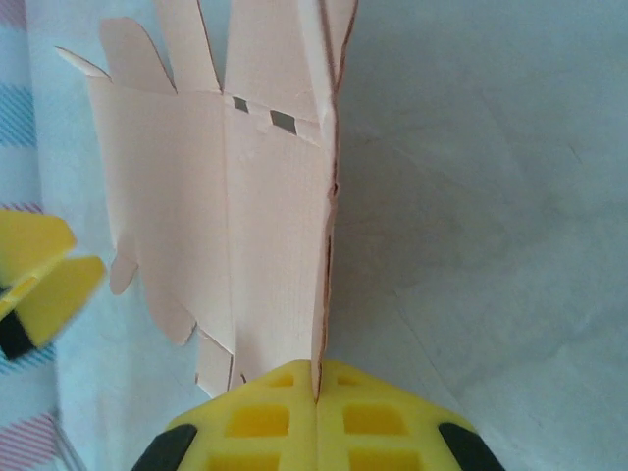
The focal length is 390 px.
Question: quick q: pixel (79, 247) farther from cam than pixel (588, 251)? True or false?
Answer: true

Question: If you stretched a string from pixel (79, 247) straight to pixel (565, 260), how long would it be? Answer in a sentence.
Answer: Going straight from pixel (79, 247) to pixel (565, 260) covers 0.474 m.

Question: pixel (590, 239) further than 0.04 m from cam
True or false?
Answer: true

Question: What's the depth to pixel (286, 401)? Answer in a sentence.
Answer: Pixel (286, 401) appears at a camera distance of 0.071 m.

Question: Where along the depth axis is pixel (261, 68), counting from the camera? Answer in a sentence.
Answer: The camera is separated from pixel (261, 68) by 0.159 m.

Question: For this image, determine the depth of pixel (565, 260). Answer in a sentence.
Answer: Pixel (565, 260) lies at roughly 0.108 m from the camera.

